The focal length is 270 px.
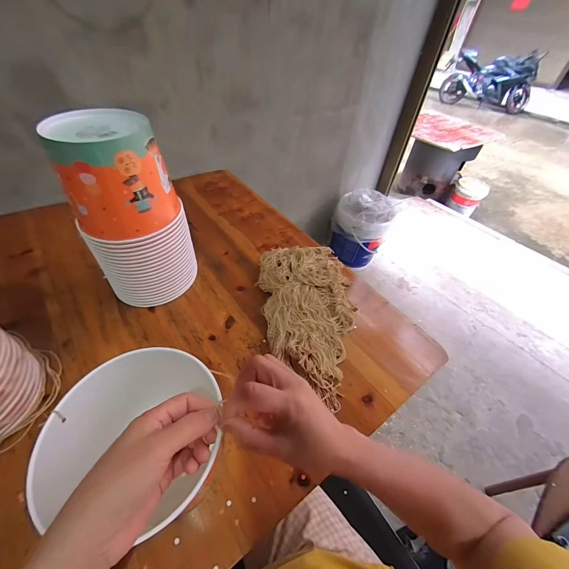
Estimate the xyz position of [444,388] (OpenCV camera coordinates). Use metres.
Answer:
(0.691, 0.449, 1.160)

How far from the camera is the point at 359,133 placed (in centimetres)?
128.2

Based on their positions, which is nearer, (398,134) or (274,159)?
(274,159)

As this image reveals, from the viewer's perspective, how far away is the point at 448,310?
4.664ft

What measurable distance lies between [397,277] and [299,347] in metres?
1.32

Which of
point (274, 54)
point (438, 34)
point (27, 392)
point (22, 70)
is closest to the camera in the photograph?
point (27, 392)

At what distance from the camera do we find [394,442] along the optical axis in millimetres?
975

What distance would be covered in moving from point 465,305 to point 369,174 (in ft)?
2.88

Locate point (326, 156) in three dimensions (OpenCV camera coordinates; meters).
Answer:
(0.193, -0.589, 1.232)

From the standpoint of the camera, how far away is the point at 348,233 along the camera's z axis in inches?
54.39

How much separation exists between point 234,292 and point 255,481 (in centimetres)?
31.6

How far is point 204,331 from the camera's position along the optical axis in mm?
477

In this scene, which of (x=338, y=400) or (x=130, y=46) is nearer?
(x=338, y=400)

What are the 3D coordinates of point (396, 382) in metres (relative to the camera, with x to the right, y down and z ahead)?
(0.183, 0.159, 0.435)

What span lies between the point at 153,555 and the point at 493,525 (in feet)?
1.17

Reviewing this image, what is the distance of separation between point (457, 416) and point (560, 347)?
0.69 m

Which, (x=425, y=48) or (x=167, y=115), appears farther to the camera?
(x=425, y=48)

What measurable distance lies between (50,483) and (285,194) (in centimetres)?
113.0

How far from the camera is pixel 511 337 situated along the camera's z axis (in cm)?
133.1

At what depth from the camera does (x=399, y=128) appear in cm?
142.9

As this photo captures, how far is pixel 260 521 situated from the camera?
0.31 meters

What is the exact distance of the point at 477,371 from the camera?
48.33 inches

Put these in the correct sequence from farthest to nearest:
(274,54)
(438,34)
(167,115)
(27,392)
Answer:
(438,34) → (274,54) → (167,115) → (27,392)
